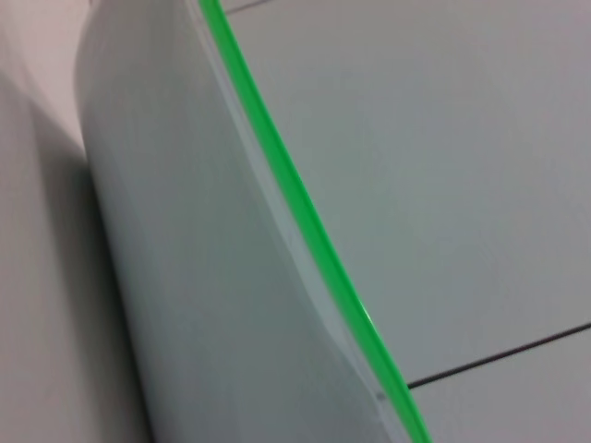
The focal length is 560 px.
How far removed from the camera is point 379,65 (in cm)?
46.9

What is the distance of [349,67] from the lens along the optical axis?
472 mm

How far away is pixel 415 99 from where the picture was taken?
0.451 meters

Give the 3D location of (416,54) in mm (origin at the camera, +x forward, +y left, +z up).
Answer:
(468, -96, 140)

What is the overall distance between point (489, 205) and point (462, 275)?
2.32 inches

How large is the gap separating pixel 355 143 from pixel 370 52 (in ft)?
0.294

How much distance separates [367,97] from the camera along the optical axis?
1.503ft

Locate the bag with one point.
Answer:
(185,277)

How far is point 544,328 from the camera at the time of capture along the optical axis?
14.47 inches

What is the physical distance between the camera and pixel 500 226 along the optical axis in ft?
1.302

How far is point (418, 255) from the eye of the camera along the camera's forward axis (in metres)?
0.395

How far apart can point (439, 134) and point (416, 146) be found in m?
0.020

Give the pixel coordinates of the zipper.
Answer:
[295, 194]

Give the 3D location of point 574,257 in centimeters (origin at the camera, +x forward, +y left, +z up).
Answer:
(38.0, -18.4, -2.4)

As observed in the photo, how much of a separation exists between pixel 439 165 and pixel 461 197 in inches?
1.23

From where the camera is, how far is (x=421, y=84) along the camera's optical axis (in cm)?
45.6
